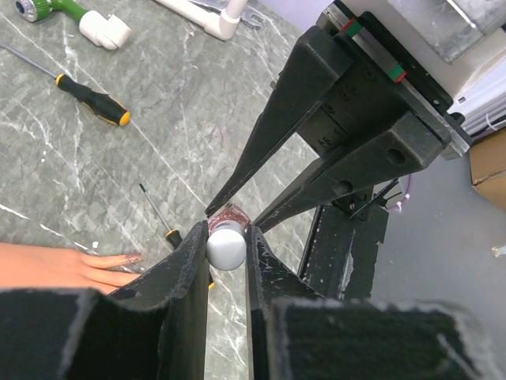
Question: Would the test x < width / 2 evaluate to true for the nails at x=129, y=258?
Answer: yes

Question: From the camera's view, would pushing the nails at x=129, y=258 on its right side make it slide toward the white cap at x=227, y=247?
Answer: no

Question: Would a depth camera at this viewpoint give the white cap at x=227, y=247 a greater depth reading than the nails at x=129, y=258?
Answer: no

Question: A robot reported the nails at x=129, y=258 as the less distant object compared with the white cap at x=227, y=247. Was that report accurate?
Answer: no

